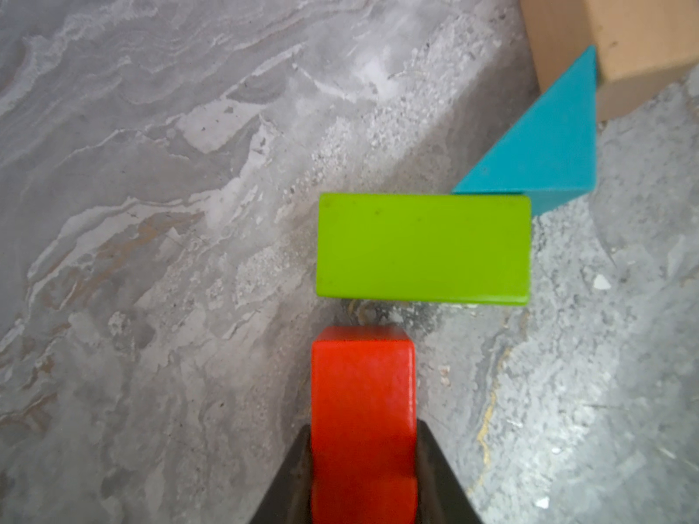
Question: how far away is the small red wooden block located at (x=363, y=409) from the camera in this shot
A) 3.9 cm B) 7.9 cm C) 2.7 cm D) 5.5 cm
Answer: B

Question: how far away is the tan brick located at (x=631, y=40) from the camera in this shot
A) 7.9 cm B) 5.6 cm
Answer: A

Question: how far away is the lime-green wooden brick located at (x=424, y=247) from the camera in this shot
A) 34.0 cm B) 16.7 cm C) 4.0 cm D) 8.2 cm
Answer: D

Question: how far away is the teal triangular wedge located at (x=542, y=149) from the camera in this shot
A) 12.8 cm B) 8.2 cm
Answer: B

Question: To center the gripper's aim on the lime-green wooden brick located at (x=424, y=247), which vertical direction in the camera picture?
A) down B) up
Answer: B

Question: State whether the lime-green wooden brick located at (x=424, y=247) appears left or right of the gripper.
A) right B) left
Answer: A

Question: Tell me the sideways offset of the tan brick located at (x=631, y=40) relative to the end effector.
A) 7.2 cm to the left B) 7.2 cm to the right
Answer: B

